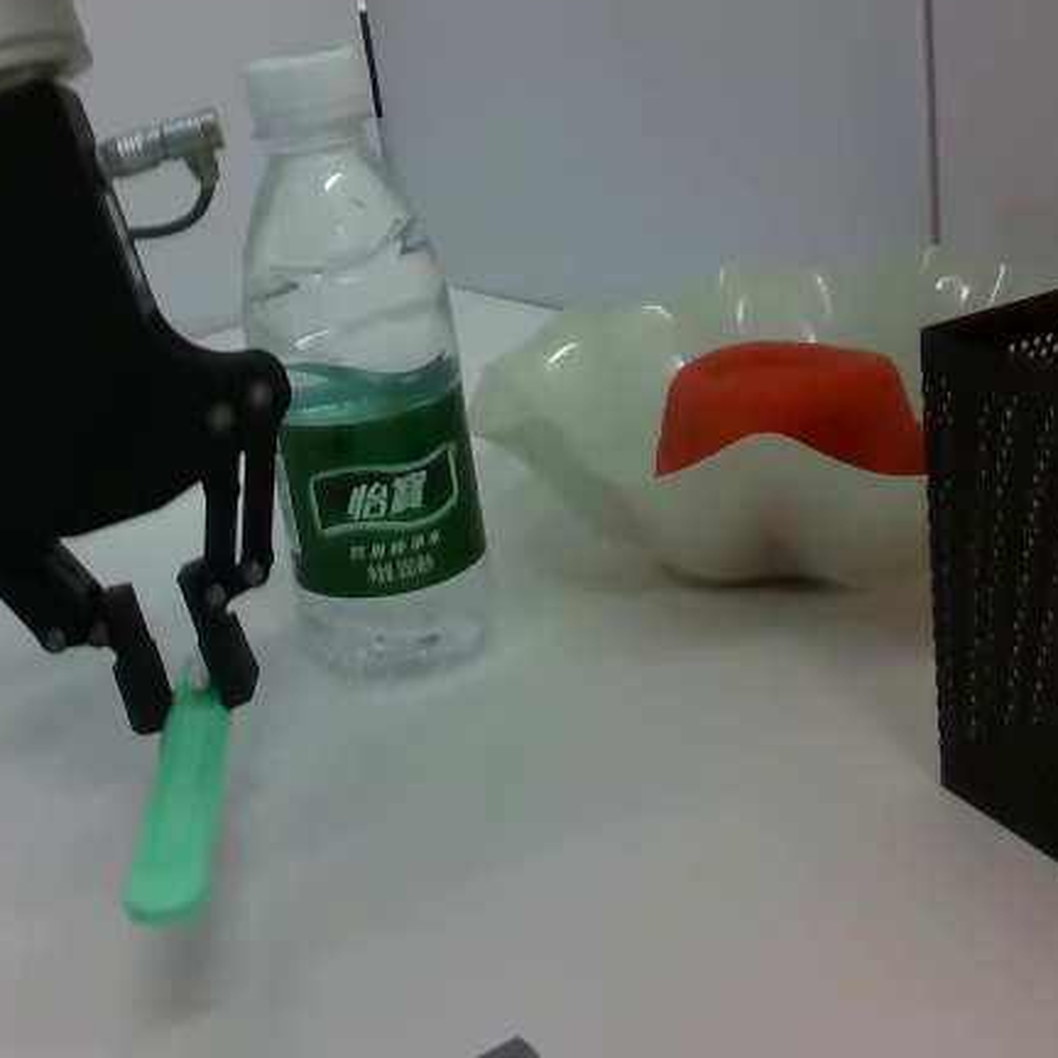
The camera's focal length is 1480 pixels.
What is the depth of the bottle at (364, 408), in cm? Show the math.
Physical span ≈ 17.5 cm
Edge pixels: (298, 59), (415, 670)
Span in the image = √((415 - 298)² + (670 - 59)²) = 622 px
Distance from the camera = focal length × physical span / span in the image = 1480 × 17.5 / 622 = 41.6 cm
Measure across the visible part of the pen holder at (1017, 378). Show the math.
Physical span ≈ 11.3 cm
Edge pixels: (1016, 304), (1016, 831)
Span in the image = 831 - 304 = 527 px
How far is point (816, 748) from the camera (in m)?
0.367
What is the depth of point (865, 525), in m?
0.400
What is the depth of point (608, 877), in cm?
33.2
